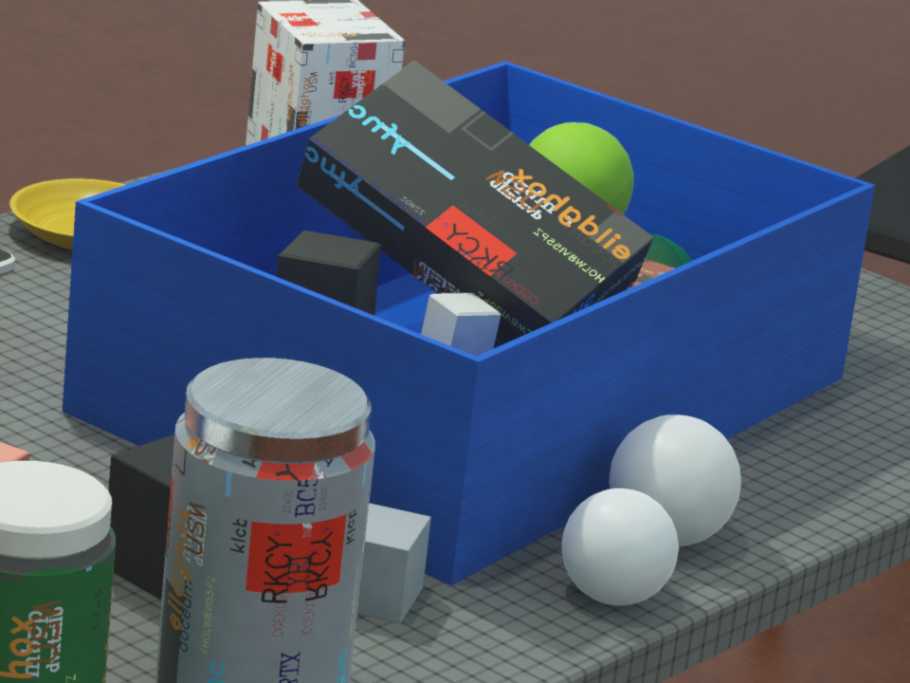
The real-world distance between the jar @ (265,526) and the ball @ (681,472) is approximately 0.3 m.
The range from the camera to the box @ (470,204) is 1.7 m.
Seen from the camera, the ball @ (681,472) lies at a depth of 1.6 m.
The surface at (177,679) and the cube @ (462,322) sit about 0.3 m from each other.
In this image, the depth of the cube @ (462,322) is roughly 1.6 m.
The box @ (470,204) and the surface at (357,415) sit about 0.3 m from each other.
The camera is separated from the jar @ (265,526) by 1.3 m.
